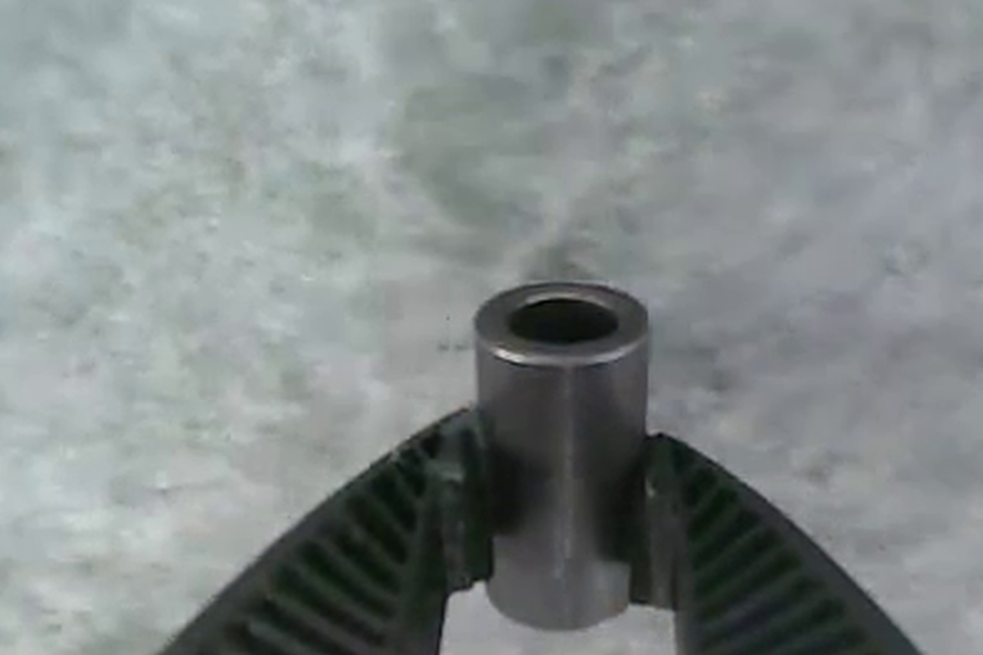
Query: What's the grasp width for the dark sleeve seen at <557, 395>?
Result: around 1.6 cm
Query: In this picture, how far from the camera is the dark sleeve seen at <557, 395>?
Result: around 11.2 cm
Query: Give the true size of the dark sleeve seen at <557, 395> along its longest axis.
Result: around 3.8 cm
